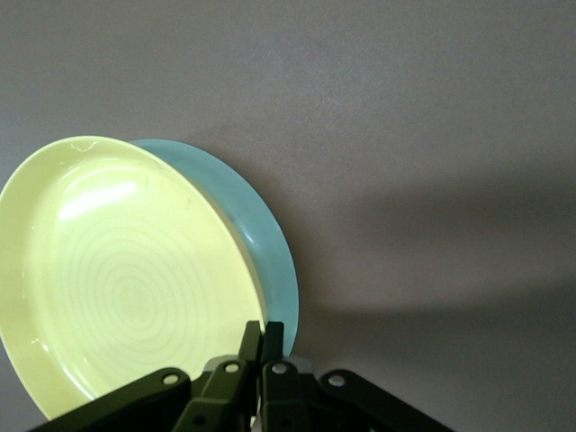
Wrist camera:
Find a green plate and give the pixel.
Answer:
<265, 238>
Find a yellow plate. Give the pixel, then the depth in centimetres.
Answer:
<125, 279>, 19.9 cm
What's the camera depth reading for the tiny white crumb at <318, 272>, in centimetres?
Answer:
I can't answer that: there isn't a tiny white crumb in the photo.
